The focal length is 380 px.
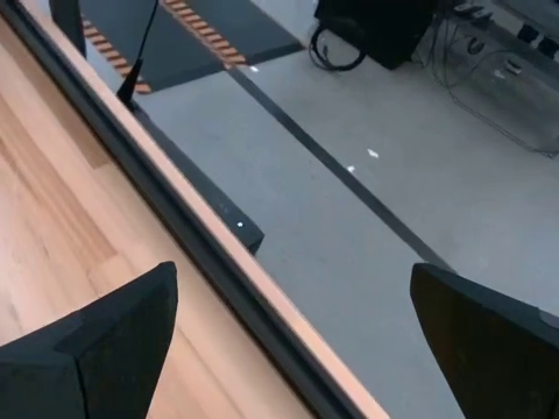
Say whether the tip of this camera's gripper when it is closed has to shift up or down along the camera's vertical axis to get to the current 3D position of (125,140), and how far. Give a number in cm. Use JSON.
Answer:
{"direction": "up", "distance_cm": 7.6}

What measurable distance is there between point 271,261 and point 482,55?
6.733ft

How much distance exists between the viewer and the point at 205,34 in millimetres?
1878

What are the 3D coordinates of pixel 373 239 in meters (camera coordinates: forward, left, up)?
(1.406, -0.343, -0.109)

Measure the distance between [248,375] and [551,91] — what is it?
9.584 ft

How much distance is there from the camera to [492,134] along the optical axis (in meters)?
2.005

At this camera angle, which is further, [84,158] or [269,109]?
[269,109]

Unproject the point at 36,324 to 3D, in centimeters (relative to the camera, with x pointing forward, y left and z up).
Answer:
(22.4, 14.9, -7.0)

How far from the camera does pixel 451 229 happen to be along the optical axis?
5.038ft

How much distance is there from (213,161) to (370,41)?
47.79 inches

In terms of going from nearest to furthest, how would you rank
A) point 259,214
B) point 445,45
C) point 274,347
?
point 274,347 < point 259,214 < point 445,45

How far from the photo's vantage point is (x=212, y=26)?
76.13 inches

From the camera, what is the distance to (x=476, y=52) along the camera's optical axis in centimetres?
238.3

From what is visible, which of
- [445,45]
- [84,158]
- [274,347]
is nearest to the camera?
[274,347]

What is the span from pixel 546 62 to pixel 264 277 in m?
2.411

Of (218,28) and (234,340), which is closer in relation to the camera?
(234,340)

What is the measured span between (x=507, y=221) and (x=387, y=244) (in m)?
0.632

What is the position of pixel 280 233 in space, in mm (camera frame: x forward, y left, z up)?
(1316, -1, -83)

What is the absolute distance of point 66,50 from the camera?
0.359 meters

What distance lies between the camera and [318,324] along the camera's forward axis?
1.164 meters

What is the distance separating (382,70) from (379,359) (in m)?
1.561

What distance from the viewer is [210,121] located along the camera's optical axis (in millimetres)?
1536

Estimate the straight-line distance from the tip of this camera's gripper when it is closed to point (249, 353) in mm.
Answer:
161

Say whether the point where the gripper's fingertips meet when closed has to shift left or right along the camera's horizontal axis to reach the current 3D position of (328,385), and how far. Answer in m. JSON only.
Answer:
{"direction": "right", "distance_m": 0.025}

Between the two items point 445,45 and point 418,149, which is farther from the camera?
point 445,45

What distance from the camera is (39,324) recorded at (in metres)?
0.225

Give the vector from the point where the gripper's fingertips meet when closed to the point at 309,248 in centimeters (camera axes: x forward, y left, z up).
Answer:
(120.3, -9.5, -11.6)
